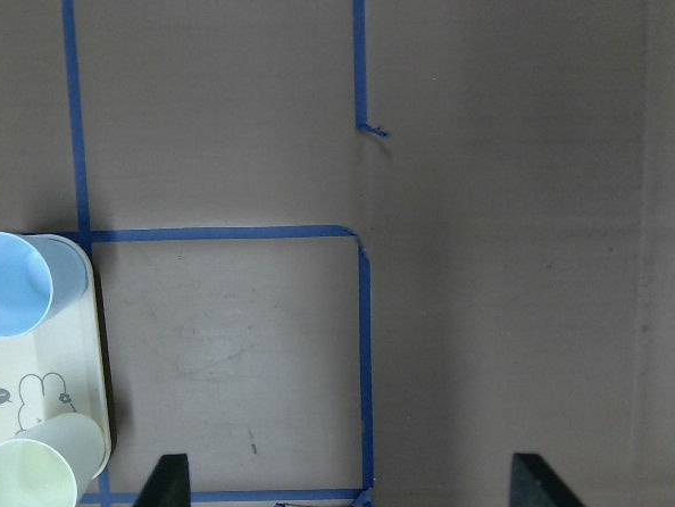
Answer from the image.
[request] how much do we translate the arm in the plane normal to the approach direction to target the blue cup
[reply] 26.7 cm left / 2.1 cm up
[request] Tell me the distance from the viewpoint to the blue cup.
[reply] Around 43.6 cm
